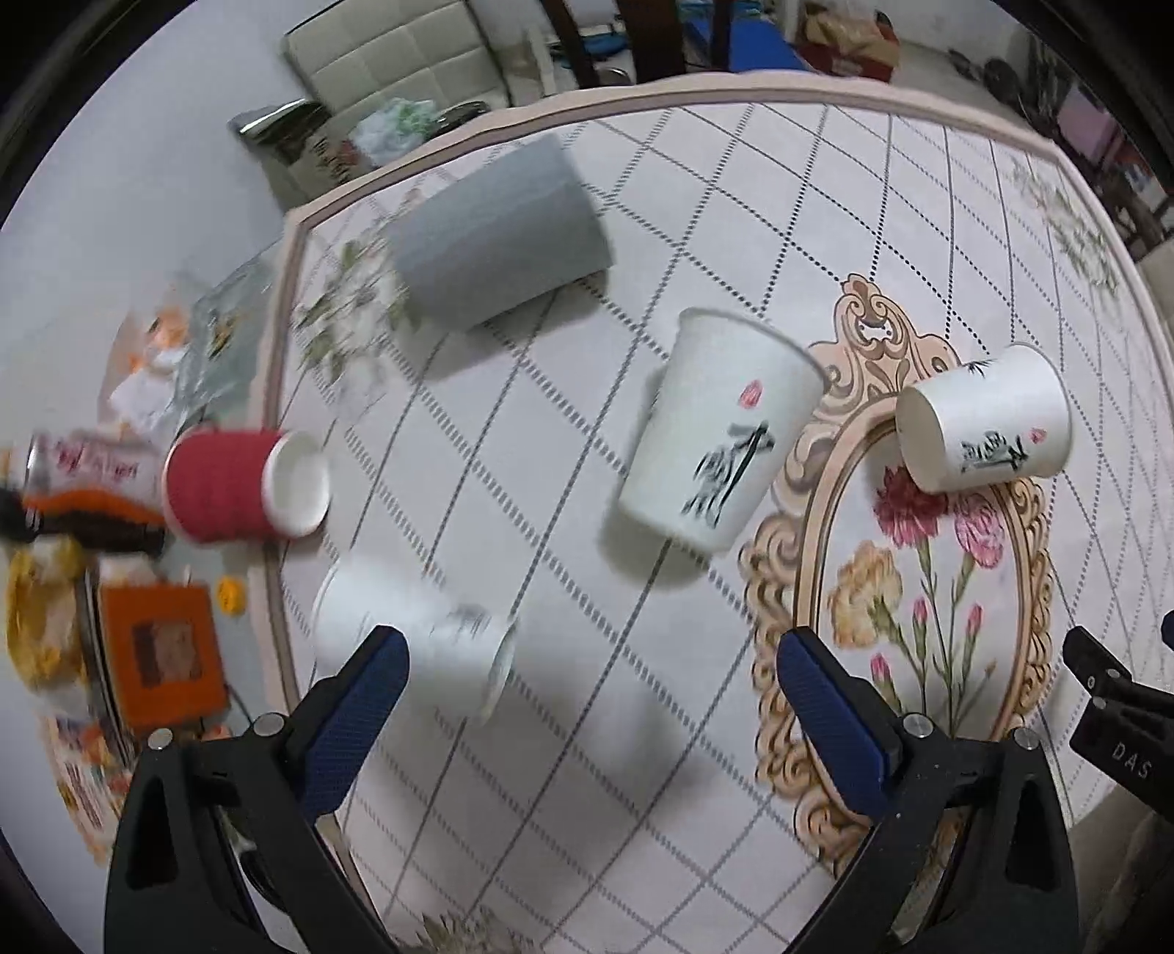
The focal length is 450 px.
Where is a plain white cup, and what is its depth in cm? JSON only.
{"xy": [739, 392], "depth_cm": 15.7}
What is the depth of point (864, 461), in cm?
20.4
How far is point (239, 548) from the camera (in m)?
0.29
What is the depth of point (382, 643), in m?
0.10
